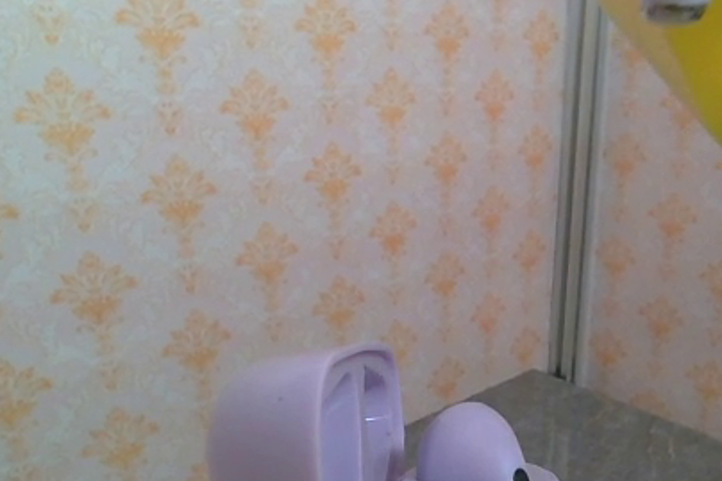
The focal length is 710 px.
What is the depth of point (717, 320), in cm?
79.7
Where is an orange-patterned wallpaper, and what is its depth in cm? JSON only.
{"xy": [218, 133], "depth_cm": 54.9}
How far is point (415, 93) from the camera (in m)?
0.679
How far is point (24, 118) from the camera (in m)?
0.455
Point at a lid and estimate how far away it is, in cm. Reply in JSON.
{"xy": [306, 430], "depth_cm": 5.8}
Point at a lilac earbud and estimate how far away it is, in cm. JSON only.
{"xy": [469, 447], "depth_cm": 8.2}
